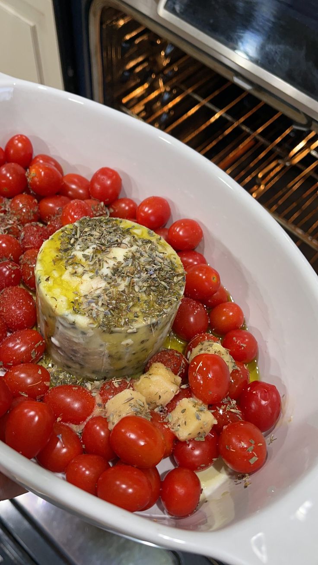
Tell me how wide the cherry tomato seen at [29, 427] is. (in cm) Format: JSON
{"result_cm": 2.5}
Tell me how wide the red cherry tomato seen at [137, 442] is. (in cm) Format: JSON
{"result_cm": 2.3}
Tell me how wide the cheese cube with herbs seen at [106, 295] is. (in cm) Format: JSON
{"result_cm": 7.5}
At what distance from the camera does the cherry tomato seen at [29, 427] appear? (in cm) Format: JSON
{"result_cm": 34.2}
